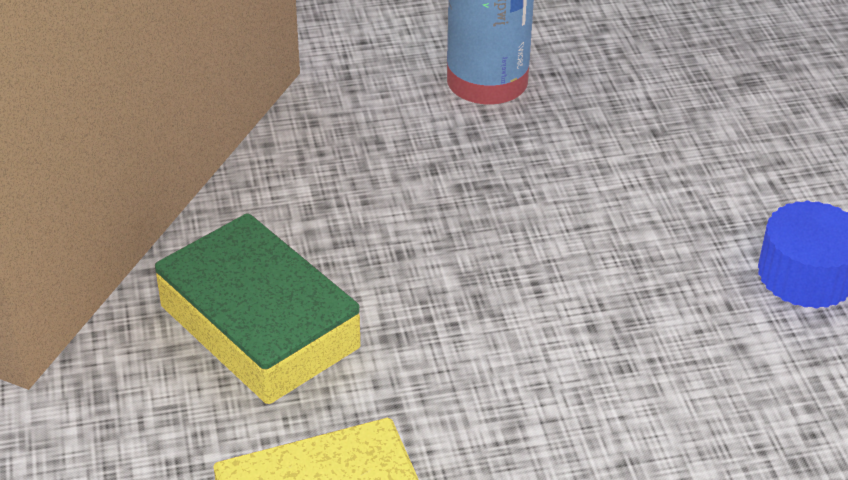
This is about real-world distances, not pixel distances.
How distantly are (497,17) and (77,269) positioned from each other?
0.297m

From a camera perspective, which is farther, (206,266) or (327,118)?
(327,118)

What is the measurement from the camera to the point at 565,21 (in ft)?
3.359

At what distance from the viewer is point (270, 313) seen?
0.772 meters

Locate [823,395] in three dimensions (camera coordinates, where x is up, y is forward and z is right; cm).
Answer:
(-8.0, 77.8, 20.6)

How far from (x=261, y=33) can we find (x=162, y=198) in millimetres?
126

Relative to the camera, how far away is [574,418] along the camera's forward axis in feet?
2.510

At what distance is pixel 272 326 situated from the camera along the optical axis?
76.5 cm

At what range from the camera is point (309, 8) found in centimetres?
103.3

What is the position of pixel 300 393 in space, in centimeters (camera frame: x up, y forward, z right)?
(-7.9, 77.6, -6.3)

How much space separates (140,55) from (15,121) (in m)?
0.105

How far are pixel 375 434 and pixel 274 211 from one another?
0.205 m

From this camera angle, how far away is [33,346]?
0.768 meters

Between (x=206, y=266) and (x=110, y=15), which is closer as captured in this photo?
(x=110, y=15)

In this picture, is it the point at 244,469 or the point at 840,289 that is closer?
the point at 244,469

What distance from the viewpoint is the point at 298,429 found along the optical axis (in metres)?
0.758

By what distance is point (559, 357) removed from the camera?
79.6cm

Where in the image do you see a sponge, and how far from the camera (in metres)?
(259, 307), 0.775 metres
